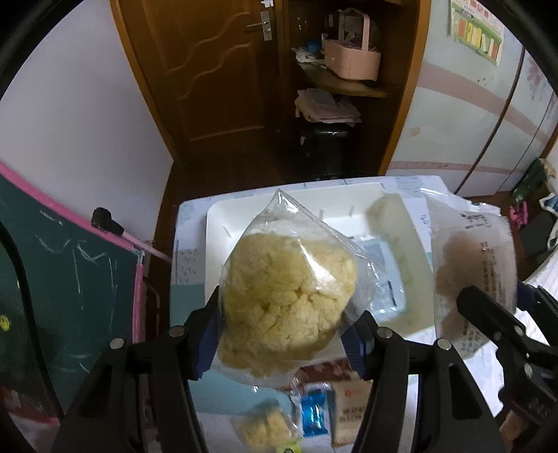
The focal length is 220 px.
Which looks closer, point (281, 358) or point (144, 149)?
point (281, 358)

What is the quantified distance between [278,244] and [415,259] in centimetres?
29.2

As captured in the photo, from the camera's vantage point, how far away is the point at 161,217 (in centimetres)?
118.1

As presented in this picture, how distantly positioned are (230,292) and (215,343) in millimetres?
24

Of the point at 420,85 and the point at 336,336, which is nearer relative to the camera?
the point at 336,336

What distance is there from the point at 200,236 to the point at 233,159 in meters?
1.201

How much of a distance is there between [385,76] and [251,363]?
3.137ft

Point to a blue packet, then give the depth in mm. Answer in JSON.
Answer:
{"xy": [314, 411], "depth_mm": 226}

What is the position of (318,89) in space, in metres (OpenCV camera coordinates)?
(0.238, -0.852, 1.016)

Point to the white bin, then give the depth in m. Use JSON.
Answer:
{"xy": [223, 216], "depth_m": 0.342}

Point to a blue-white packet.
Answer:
[384, 279]

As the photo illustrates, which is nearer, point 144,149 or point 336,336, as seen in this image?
point 336,336

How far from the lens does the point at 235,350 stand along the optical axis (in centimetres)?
8.4

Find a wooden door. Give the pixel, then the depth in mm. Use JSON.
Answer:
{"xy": [216, 70], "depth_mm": 924}

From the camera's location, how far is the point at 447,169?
924 millimetres

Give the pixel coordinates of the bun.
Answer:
(474, 275)

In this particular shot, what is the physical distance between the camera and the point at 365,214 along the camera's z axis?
0.388 metres

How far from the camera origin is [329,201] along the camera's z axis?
352 millimetres

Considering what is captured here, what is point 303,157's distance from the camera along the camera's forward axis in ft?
4.080

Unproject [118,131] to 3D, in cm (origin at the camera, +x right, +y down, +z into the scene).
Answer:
(-79.2, -52.1, 75.5)

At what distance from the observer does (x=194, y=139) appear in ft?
4.357

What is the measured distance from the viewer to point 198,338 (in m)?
0.070

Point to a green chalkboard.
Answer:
(70, 279)
